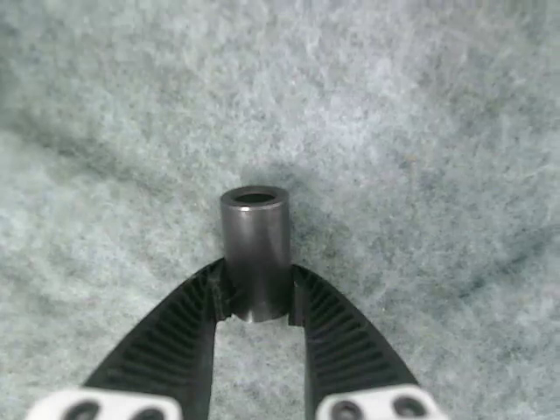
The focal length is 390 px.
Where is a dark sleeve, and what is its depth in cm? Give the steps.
Position in the image: (254, 250)
Edges: (253, 186), (263, 320)
Apparent size = sqrt((263 - 253)^2 + (320 - 186)^2) = 134 px
True size: about 3.8 cm
Distance = focal length * true size / apparent size = 390 * 3.8 / 134 = 11.1 cm
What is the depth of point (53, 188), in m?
0.110
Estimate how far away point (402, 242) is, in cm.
12.4
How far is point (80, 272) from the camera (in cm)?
11.7
